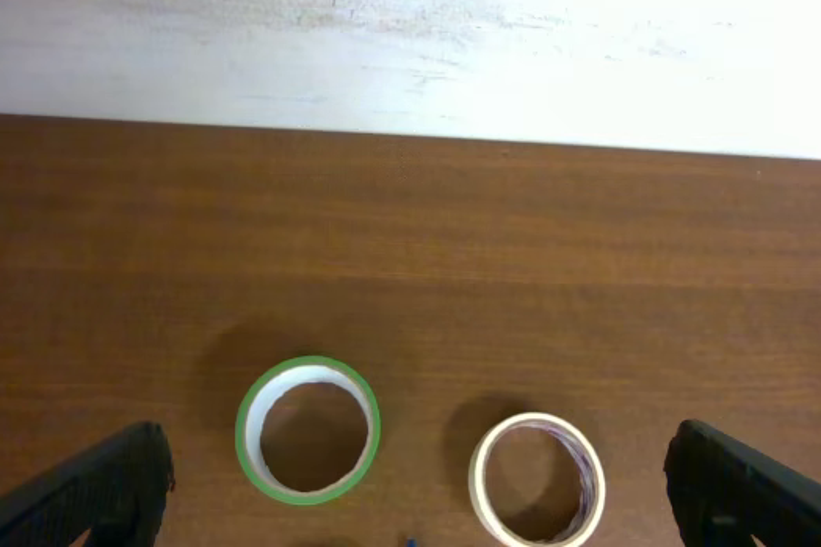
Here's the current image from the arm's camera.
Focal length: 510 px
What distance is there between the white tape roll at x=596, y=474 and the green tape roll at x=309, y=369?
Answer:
208 millimeters
